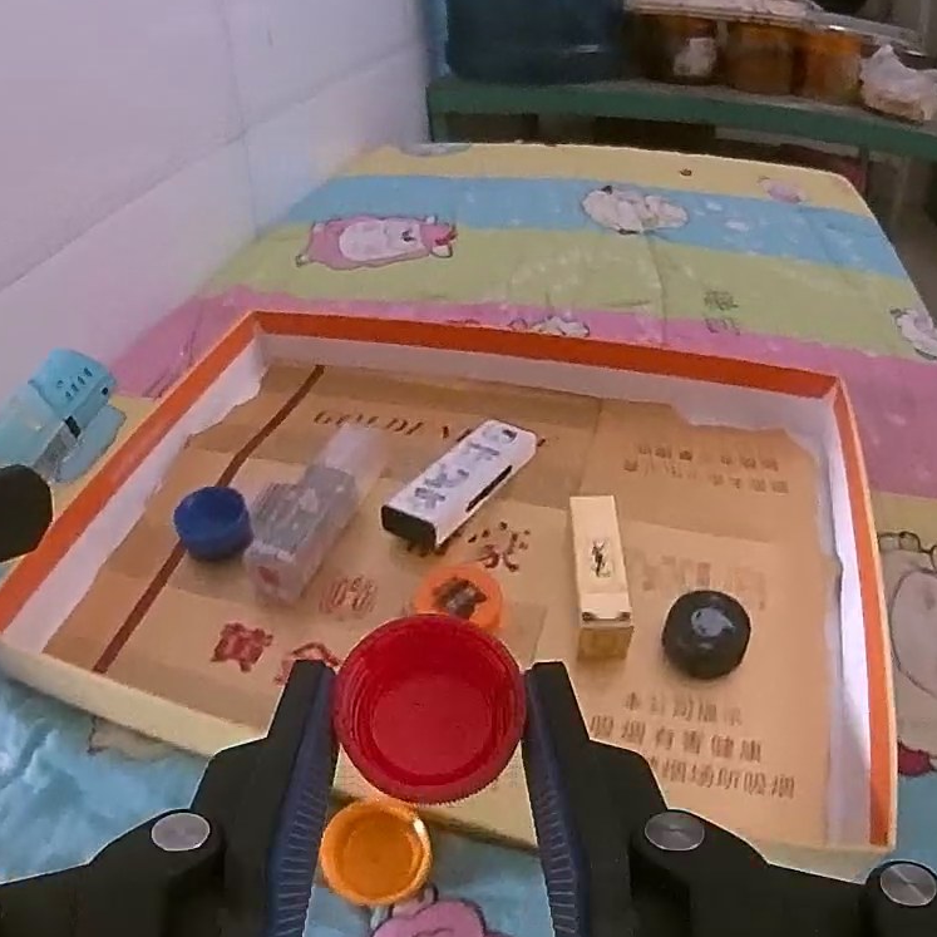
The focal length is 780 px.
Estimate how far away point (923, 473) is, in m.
0.31
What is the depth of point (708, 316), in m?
0.43
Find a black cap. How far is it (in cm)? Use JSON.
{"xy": [710, 629], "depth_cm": 24.2}
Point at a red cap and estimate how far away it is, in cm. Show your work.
Pixel: (432, 696)
Opposite edges: (430, 614), (430, 804)
Size in pixels = 804 - 614 = 190 px
True size ≈ 3.0 cm
Distance from the camera = focal length * true size / size in pixels = 780 * 3.0 / 190 = 12.3 cm
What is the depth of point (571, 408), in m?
0.36
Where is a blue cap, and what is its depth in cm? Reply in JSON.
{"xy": [215, 526], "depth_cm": 29.6}
